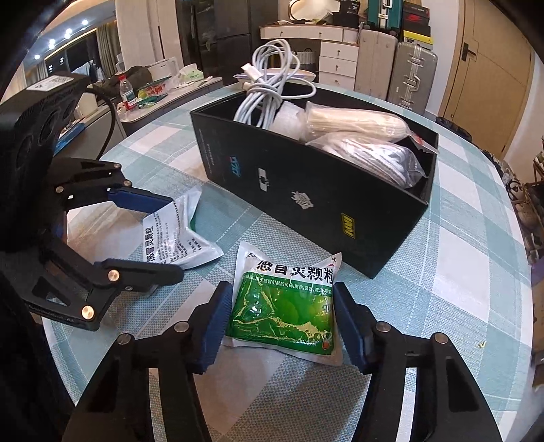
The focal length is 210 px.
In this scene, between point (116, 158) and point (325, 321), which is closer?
point (325, 321)

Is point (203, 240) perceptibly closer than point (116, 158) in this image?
Yes

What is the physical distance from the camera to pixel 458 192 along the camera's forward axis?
0.645ft

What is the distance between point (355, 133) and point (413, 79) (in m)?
1.806

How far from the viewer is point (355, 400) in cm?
8.8

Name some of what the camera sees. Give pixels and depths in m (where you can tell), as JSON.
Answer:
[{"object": "bottle", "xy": [126, 90]}, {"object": "round table", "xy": [476, 265]}, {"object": "black open box", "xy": [323, 203], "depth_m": 0.118}]

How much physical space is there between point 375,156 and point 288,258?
0.288 ft

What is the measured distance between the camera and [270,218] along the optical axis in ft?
0.545

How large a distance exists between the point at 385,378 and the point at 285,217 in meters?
0.123

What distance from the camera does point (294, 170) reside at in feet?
0.371

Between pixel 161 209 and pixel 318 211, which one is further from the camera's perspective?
pixel 161 209

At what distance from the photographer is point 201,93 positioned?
2.772ft

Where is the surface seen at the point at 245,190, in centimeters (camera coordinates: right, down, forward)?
(-3.0, -3.7, 16.5)

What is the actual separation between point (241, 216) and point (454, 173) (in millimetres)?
303

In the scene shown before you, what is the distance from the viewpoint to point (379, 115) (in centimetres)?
11.5

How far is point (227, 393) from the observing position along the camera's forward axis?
9.2cm

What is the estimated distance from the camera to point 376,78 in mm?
1253

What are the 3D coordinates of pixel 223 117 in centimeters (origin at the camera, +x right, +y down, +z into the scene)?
(-5.4, -10.9, 16.4)
